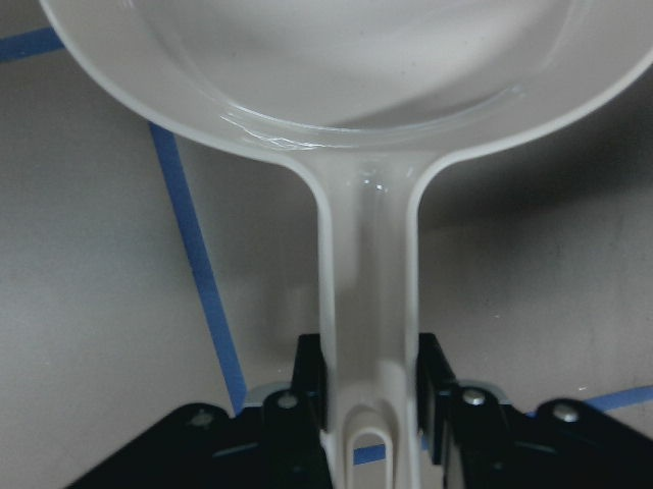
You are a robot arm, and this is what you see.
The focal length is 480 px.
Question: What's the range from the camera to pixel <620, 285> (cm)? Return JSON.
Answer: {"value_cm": 24.6}

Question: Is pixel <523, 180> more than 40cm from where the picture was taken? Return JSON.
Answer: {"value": false}

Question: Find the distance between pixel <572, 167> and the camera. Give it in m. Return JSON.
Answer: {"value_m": 0.231}

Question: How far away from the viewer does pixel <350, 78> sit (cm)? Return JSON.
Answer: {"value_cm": 19.8}

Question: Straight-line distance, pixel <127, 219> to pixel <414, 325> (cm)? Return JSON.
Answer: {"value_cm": 15.6}

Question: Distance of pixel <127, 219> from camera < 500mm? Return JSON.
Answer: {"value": true}

